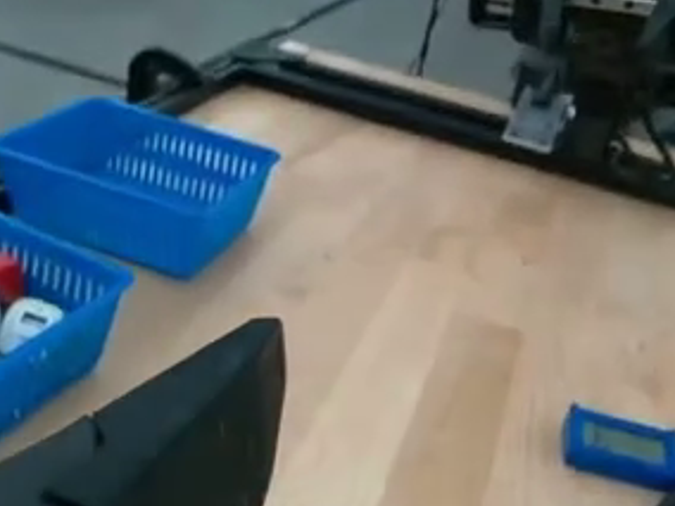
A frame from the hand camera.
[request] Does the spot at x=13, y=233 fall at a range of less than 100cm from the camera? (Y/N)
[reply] Y
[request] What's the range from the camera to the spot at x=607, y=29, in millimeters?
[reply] 457mm or so.
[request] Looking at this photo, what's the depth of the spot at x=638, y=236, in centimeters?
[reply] Maybe 64.3cm.
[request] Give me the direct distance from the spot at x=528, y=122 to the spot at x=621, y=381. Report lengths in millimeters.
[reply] They're about 373mm apart.
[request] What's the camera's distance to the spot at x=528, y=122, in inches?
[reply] Close to 30.5in.
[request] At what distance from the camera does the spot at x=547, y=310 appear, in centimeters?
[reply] 52.8cm.
